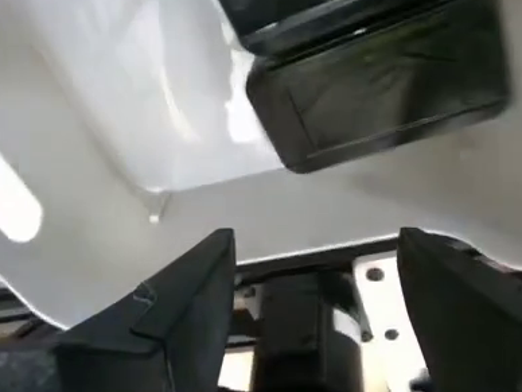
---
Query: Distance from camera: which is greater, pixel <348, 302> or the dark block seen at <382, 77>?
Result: Pixel <348, 302>
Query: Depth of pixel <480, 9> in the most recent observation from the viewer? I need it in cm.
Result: Approx. 8.6 centimetres
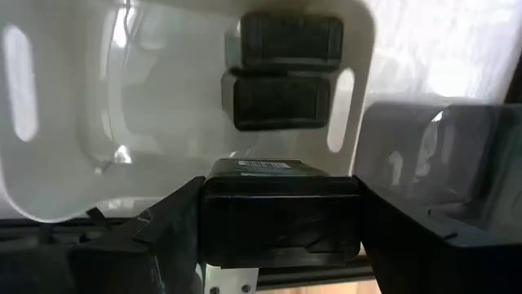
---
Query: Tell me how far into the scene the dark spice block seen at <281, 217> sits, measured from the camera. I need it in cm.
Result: Approx. 9.2 centimetres
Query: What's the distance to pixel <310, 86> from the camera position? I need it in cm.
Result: Approx. 15.2 centimetres
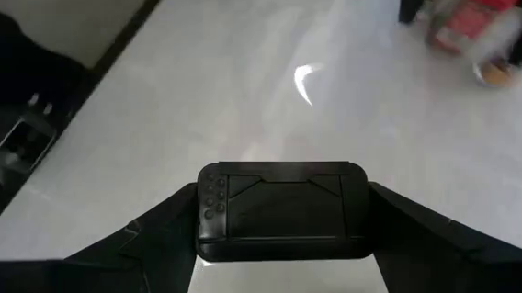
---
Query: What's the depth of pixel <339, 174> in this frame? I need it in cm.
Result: Approx. 9.5 centimetres
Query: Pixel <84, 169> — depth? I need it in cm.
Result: Approx. 29.7 centimetres
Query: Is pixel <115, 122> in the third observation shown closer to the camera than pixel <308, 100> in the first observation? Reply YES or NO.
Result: NO
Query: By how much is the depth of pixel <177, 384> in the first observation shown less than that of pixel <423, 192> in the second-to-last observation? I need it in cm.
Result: 23.9 centimetres
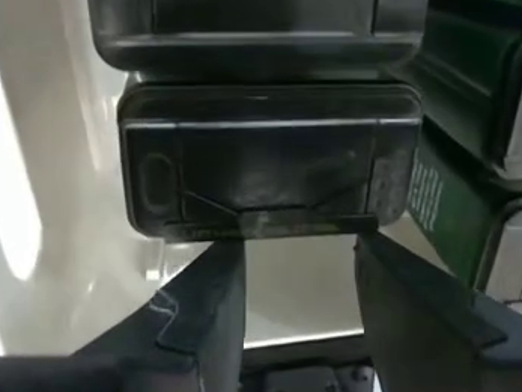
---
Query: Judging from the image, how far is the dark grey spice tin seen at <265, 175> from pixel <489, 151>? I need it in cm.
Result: Approx. 4.8 centimetres
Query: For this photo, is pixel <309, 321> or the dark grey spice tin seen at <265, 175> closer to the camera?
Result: The dark grey spice tin seen at <265, 175>
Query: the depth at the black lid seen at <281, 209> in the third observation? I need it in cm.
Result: Approx. 8.9 centimetres
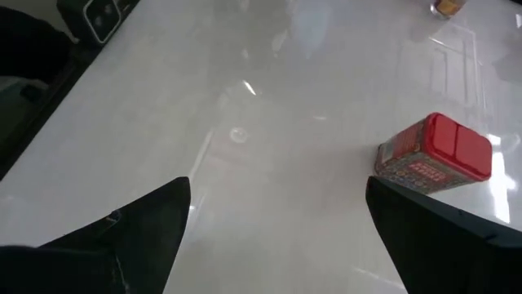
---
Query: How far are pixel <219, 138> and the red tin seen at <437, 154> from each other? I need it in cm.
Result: Approx. 20.1 centimetres
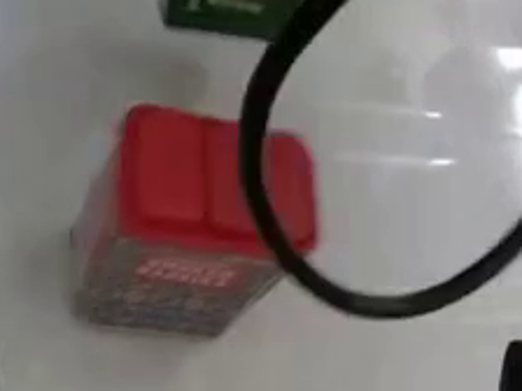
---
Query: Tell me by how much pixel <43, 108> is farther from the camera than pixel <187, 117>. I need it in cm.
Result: Approx. 7.5 centimetres
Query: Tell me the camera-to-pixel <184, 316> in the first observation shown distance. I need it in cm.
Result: Approx. 6.7 centimetres
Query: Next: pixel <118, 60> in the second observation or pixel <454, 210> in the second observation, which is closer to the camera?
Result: Pixel <118, 60> in the second observation
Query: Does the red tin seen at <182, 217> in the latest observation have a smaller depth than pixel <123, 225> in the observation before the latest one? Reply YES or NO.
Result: NO
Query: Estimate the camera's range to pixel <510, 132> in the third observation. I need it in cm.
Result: Approx. 32.5 centimetres
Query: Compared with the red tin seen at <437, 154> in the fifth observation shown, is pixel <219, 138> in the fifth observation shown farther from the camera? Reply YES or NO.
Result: YES
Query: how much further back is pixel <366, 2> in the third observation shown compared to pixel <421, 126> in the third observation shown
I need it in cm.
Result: Approx. 6.5 centimetres
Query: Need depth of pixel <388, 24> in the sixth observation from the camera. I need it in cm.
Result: Approx. 43.8 centimetres
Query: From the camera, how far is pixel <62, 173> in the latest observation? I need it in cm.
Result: Approx. 30.8 centimetres
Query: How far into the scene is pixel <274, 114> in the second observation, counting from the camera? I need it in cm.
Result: Approx. 15.1 centimetres
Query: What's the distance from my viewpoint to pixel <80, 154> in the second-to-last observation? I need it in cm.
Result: Approx. 23.9 centimetres
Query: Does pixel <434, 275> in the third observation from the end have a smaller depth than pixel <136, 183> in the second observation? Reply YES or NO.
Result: YES
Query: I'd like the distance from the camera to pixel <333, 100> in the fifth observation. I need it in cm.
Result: Approx. 32.4 centimetres
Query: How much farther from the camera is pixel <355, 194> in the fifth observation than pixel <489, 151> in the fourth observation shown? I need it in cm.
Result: 18.1 centimetres
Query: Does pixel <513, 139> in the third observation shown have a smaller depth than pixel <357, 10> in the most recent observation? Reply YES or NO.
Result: YES
